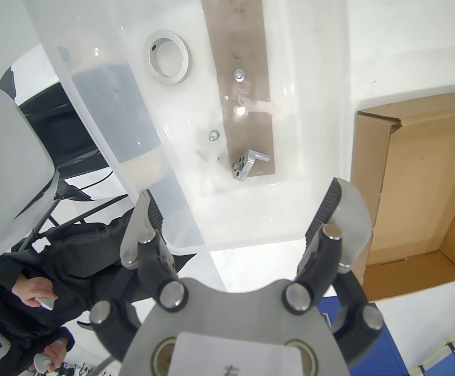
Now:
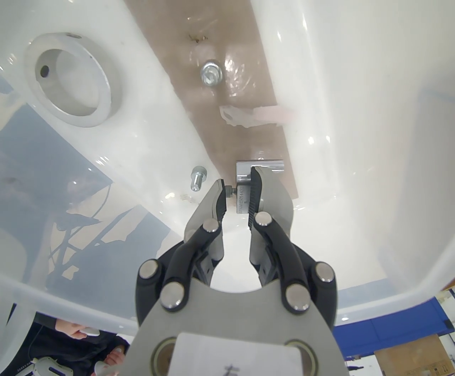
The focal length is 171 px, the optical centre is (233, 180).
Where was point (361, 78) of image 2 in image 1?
[318, 97]
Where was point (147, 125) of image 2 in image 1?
[194, 95]
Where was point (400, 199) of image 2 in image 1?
hidden
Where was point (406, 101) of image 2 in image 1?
[346, 117]
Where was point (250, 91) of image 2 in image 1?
[257, 90]
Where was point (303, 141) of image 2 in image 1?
[282, 129]
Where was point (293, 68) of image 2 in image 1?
[281, 83]
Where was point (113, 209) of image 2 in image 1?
[149, 147]
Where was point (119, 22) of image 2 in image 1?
[202, 38]
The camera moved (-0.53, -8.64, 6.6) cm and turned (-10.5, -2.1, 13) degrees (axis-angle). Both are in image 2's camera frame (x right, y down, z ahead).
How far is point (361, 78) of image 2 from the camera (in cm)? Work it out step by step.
Same point in image 1: (318, 97)
Lens distortion: small
Without the rotation = (318, 97) rotated by (10.5, 2.1, -13) degrees = (310, 31)
Disparity in x = 310 - 361 = -51 px
Pixels from centre = 310 - 233 = 77 px
Depth = (focal length * move right - pixels from centre * move ahead) / disparity = (171 * (-0.53) - 77 * 6.6) / (-51) = (-90.63 - 508.2) / (-51) = -598.83 / (-51) = 11.7 cm
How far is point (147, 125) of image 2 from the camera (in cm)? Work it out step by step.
Same point in image 1: (194, 95)
Lens distortion: small
Without the rotation = (194, 95) rotated by (10.5, 2.1, -13) degrees = (173, 65)
Disparity in y = 65 - 125 = -60 px
Pixels from centre = 65 - 180 = -115 px
Depth = (focal length * move down - pixels from centre * move ahead) / disparity = (171 * (-8.64) - (-115) * 6.6) / (-60) = (-1477.44 - (-759)) / (-60) = -718.44 / (-60) = 12.0 cm
